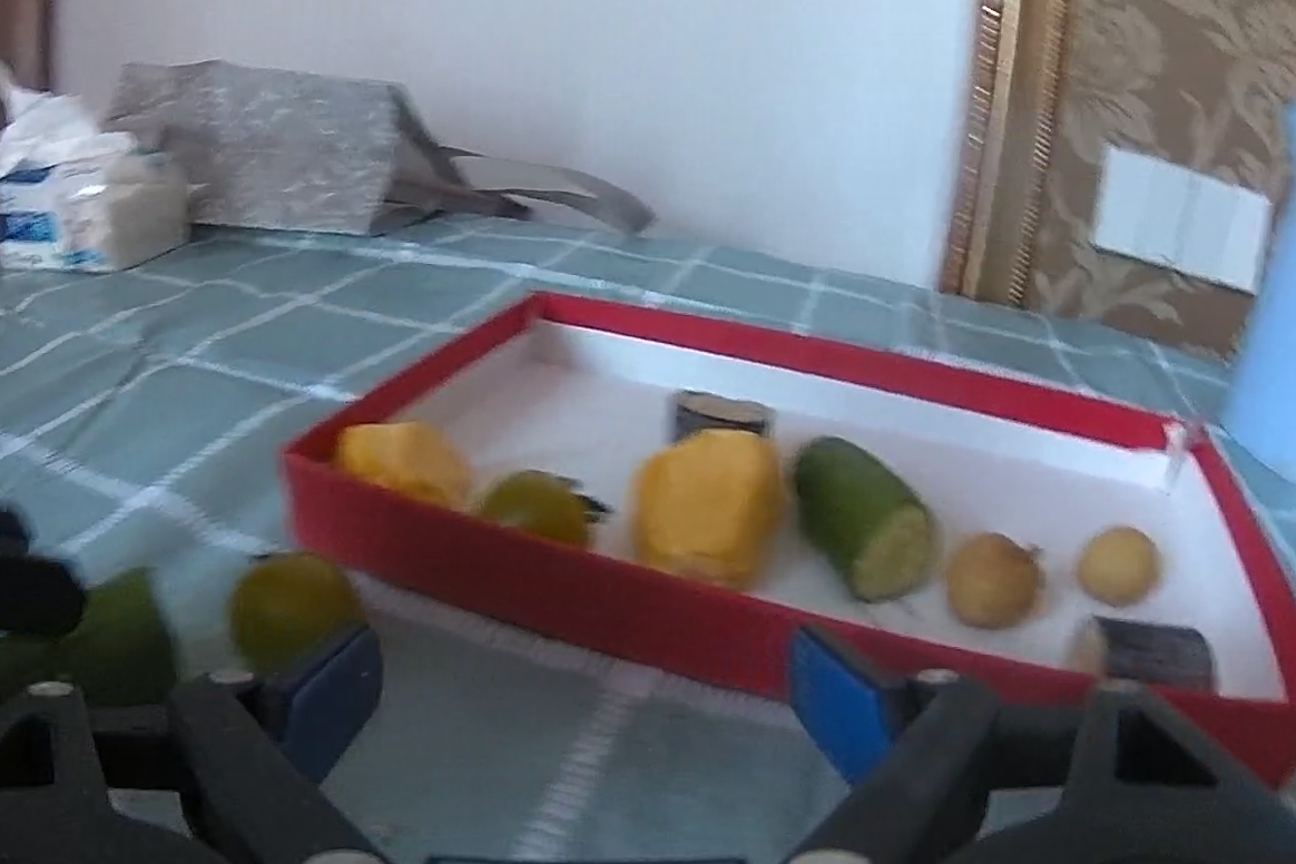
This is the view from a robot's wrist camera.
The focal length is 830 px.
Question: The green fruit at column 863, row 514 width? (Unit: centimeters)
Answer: Close to 3.4 centimeters.

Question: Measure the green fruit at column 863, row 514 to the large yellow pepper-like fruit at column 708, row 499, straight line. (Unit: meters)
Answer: It's about 0.048 meters.

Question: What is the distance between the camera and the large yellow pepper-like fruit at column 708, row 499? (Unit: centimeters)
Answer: Its depth is about 24.3 centimeters.

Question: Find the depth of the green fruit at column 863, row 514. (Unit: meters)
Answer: About 0.241 meters.

